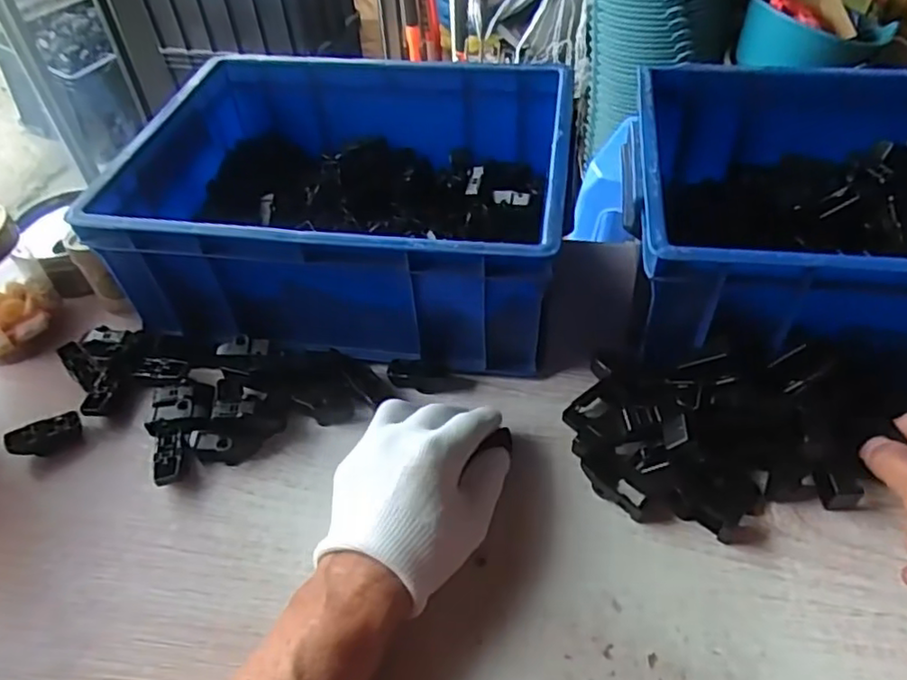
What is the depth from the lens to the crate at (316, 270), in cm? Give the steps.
Edges: (68, 213), (561, 248)
Actual span across the view: about 42.2 cm
Span in the image = sqrt((561 - 68)^2 + (248 - 213)^2) = 494 px
Focal length: about 650 px
Depth = focal length * actual span / span in the image = 650 * 42.2 / 494 = 55.5 cm
